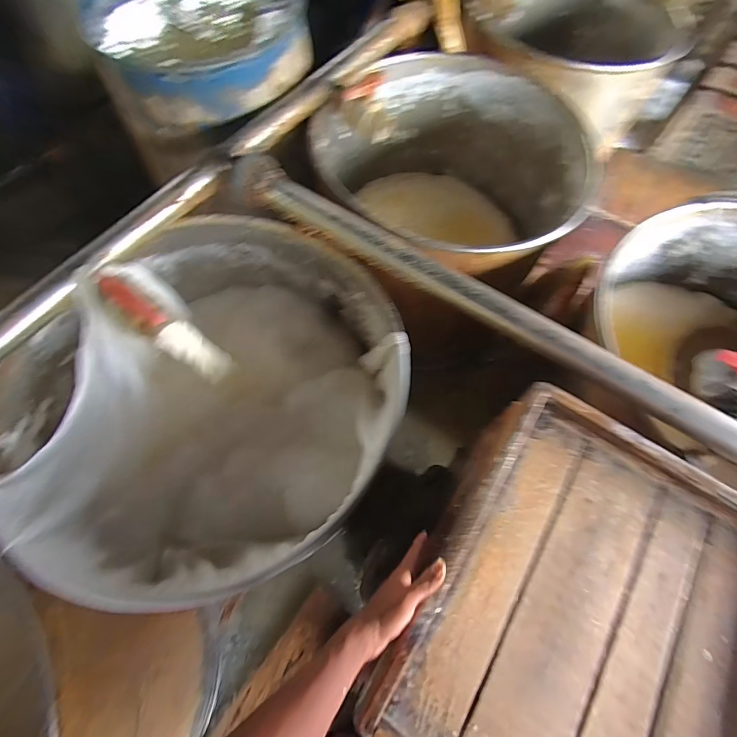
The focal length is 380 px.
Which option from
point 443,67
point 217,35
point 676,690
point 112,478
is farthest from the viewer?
point 443,67

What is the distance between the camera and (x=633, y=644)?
51.1 centimetres

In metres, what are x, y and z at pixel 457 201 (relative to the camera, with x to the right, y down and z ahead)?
(0.351, -0.659, 1.512)

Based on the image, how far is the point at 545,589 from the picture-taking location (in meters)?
0.531

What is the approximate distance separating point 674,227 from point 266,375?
1125 millimetres

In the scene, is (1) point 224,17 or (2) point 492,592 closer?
(2) point 492,592

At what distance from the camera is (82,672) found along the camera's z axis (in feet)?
1.994

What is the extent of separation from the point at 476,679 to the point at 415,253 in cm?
70.1

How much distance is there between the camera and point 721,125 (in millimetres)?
1891

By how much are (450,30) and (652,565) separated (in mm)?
1594

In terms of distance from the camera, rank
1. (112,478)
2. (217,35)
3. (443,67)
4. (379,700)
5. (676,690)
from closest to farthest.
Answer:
(379,700) < (676,690) < (112,478) < (217,35) < (443,67)

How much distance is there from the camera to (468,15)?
1374mm

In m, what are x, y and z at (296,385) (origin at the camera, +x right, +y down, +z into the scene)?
(-0.179, 0.042, 0.947)

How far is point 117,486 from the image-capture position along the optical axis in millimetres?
774

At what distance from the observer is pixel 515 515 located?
57.3 centimetres

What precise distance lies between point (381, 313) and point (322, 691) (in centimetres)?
68.1

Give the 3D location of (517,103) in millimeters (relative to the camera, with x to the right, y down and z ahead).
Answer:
(494, -875, 1262)

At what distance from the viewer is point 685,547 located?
1.842 ft

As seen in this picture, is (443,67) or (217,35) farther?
(443,67)

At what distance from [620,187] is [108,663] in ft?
8.887

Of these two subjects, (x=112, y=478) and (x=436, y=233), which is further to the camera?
(x=436, y=233)

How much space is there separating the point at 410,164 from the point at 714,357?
4.167 ft

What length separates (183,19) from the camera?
3.464 ft
